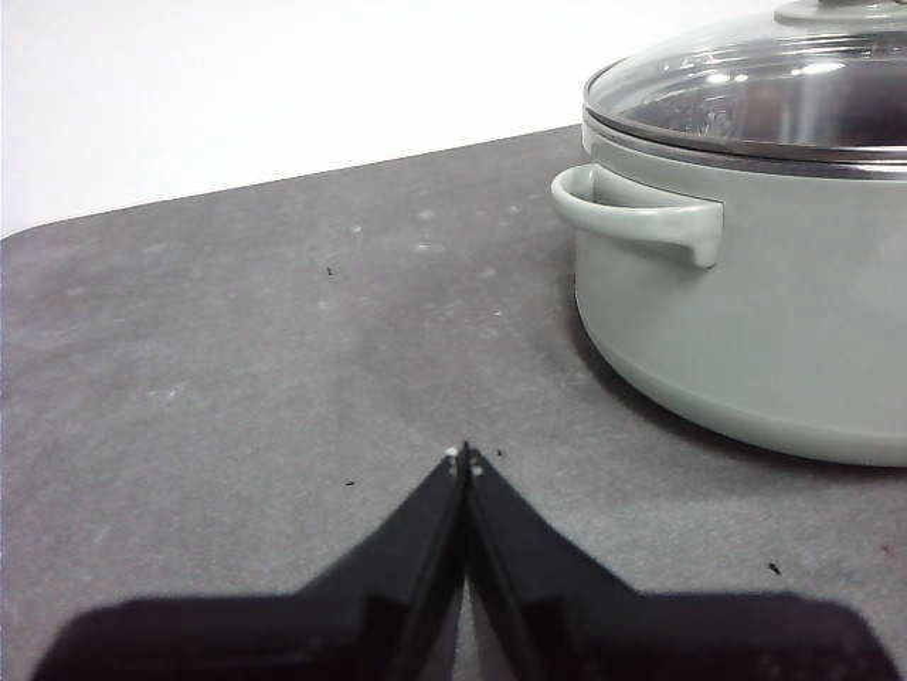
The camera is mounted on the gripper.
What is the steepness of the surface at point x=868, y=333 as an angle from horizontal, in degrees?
88
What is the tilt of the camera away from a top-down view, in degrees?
58
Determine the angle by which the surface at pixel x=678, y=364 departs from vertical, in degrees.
1
